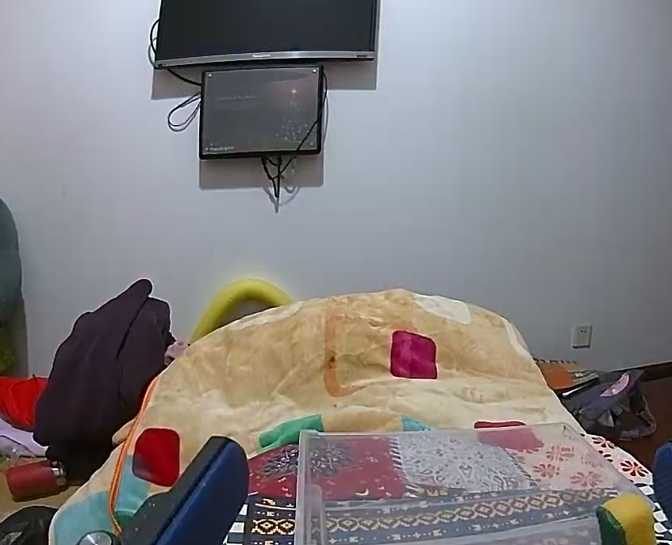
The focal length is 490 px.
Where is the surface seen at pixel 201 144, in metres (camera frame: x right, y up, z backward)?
(-0.444, 0.404, -1.487)

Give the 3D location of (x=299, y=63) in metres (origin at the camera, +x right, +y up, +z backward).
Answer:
(-0.144, 0.669, -1.479)

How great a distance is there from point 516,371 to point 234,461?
84.4cm

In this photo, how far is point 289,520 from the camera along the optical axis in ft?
1.30

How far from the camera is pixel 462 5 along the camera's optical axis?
5.010 ft

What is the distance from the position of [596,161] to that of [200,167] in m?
1.46

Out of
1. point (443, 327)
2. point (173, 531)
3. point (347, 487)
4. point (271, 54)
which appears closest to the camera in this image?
point (173, 531)

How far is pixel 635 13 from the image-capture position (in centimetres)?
155.8

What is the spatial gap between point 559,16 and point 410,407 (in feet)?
5.37

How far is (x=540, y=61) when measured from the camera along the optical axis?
158.3 cm

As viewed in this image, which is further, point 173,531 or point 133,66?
point 133,66

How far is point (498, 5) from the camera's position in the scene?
1532 millimetres

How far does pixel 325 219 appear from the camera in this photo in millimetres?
1642

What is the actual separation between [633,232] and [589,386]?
0.76m

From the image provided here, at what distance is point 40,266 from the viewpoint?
1576 millimetres

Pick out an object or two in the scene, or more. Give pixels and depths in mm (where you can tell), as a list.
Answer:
- yellow blanket [373, 378]: 801 mm
- yellow-green sponge [628, 540]: 227 mm
- clear plastic box [452, 504]

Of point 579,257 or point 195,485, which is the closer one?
point 195,485

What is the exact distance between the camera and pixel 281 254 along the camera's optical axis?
1650 mm
